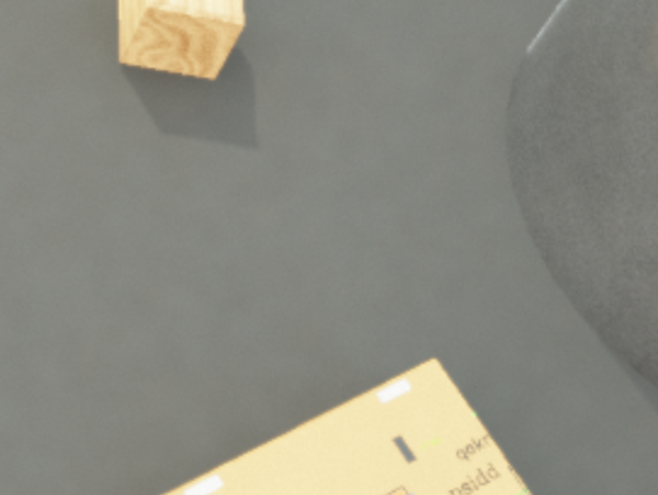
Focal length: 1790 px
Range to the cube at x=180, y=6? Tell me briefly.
Looks like 46.5 centimeters.

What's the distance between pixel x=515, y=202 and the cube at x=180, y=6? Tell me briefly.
Looks like 11.4 centimeters.

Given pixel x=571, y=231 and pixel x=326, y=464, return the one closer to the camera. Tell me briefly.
Pixel x=326, y=464 is closer to the camera.

